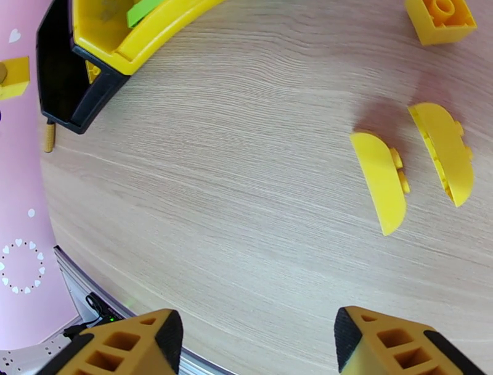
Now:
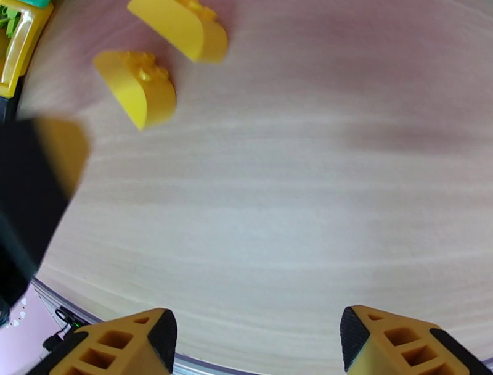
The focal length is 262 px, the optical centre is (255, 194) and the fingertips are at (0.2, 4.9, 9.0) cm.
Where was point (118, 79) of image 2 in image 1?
[380, 176]
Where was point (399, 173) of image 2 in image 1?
out of view
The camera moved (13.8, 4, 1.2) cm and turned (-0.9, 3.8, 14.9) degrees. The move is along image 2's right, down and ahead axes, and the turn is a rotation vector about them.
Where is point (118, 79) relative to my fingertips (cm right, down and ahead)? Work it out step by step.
Same point in image 1: (380, 176)
Lens distortion: too large to triangulate
Estimated depth ≈ 12.3 cm
Right of the camera ≈ -8.0 cm
Down from the camera ≈ -6.7 cm
Offset = (right, down, depth) - fingertips = (-8.0, -6.7, 12.3) - (0.2, 4.9, 9.0) = (-8.2, -11.6, 3.3) cm
If I closed now, would that point be between the fingertips? no
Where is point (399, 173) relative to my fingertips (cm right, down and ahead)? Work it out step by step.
Same point in image 1: out of view, so can't triangulate
Estimated depth ≈ 13.3 cm
Right of the camera ≈ 8.3 cm
Down from the camera ≈ -1.2 cm
Offset = (right, down, depth) - fingertips = (8.3, -1.2, 13.3) - (0.2, 4.9, 9.0) = (8.1, -6.1, 4.3) cm
If I closed now, would that point be between the fingertips? no
